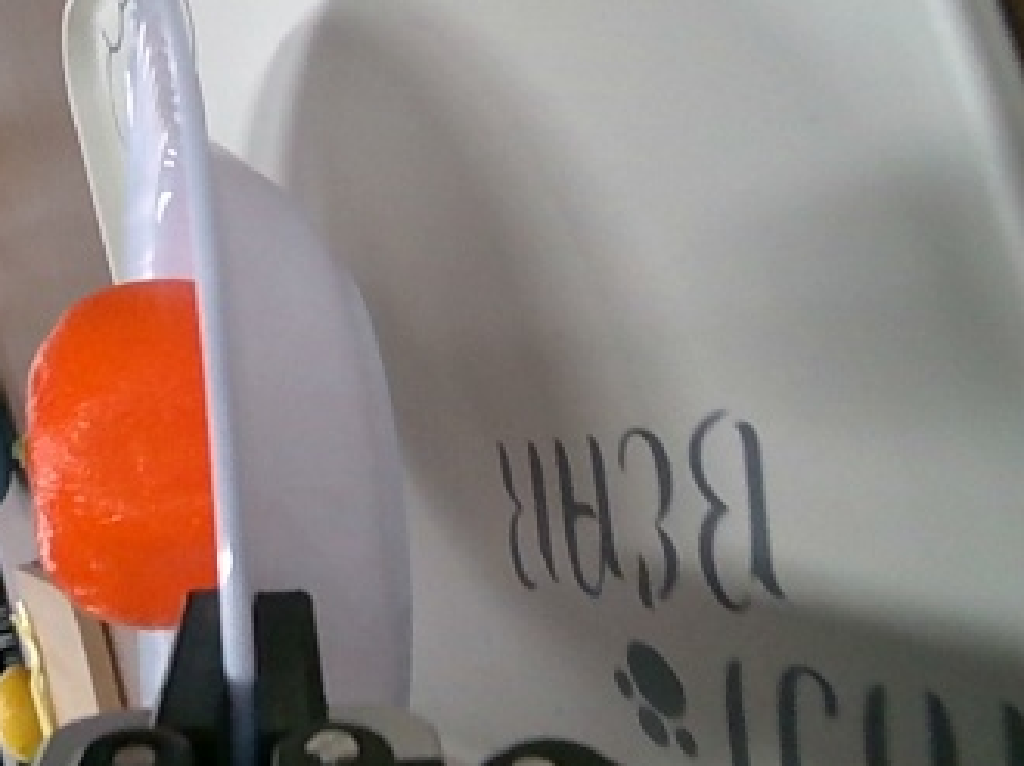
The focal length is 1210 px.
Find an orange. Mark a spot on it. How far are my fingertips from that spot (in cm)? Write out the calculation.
Where the fingertips would meet: at (257, 653), depth: about 16.4 cm
Orange: at (119, 448), depth: about 20.3 cm
Ahead = object depth - fingertip depth = 20.3 - 16.4 = 3.9 cm
Right of the fingertips: about -2.6 cm
Down from the fingertips: about -2.1 cm
Total distance = sqrt(ahead^2 + right^2 + down^2) = sqrt(3.9^2 + (-2.6)^2 + (-2.1)^2) = 5.1 cm
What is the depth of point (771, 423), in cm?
16.9
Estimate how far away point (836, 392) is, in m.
0.156
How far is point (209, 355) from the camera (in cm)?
15.8
